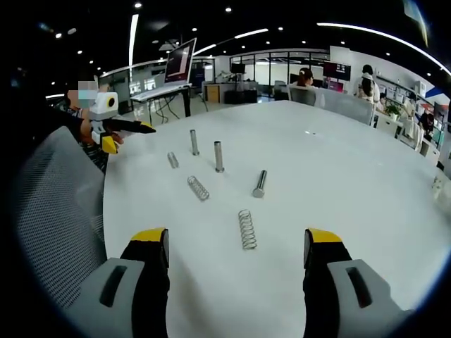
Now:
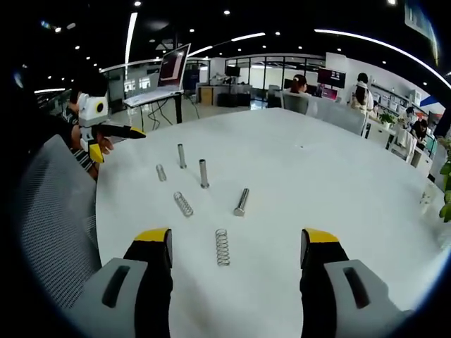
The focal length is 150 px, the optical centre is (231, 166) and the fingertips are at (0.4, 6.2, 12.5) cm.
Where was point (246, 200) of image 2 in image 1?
[264, 181]
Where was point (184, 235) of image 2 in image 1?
[199, 220]
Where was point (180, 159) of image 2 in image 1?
[193, 146]
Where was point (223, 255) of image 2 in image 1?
[248, 239]
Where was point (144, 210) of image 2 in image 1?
[156, 197]
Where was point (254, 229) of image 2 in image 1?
[276, 210]
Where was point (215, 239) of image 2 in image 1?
[238, 221]
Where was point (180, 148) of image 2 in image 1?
[193, 134]
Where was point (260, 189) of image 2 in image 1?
[277, 172]
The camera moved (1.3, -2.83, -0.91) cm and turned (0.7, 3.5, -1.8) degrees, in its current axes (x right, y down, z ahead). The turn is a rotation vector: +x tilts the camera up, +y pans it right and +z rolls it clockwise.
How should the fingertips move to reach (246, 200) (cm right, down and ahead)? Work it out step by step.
Same point in image 1: (264, 181)
Lens distortion: small
Corrected for the turn = (264, 181) rotated by (-0.7, -3.5, 1.8) degrees = (254, 184)
Disparity in y = 184 - 200 = -16 px
Pixels from centre = 184 - 166 = 18 px
Depth = (focal length * move down - pixels from centre * move ahead) / disparity = (150 * (-2.83) - 18 * (-0.91)) / (-16) = (-424.5 - (-16.38)) / (-16) = -408.12 / (-16) = 25.5 cm
Right of the camera: about 2.7 cm
Down from the camera: about 5.9 cm
Offset = (right, down, depth) - fingertips = (2.7, 5.9, 25.5) - (0.4, 6.2, 12.5) = (2.3, -0.3, 13.0) cm
Between the fingers? no
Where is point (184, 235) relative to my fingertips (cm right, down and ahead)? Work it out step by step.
Same point in image 1: (199, 220)
Lens distortion: too large to triangulate
Estimated depth: about 19.5 cm
Right of the camera: about -6.9 cm
Down from the camera: about 10.1 cm
Offset = (right, down, depth) - fingertips = (-6.9, 10.1, 19.5) - (0.4, 6.2, 12.5) = (-7.3, 3.9, 7.0) cm
Between the fingers? no
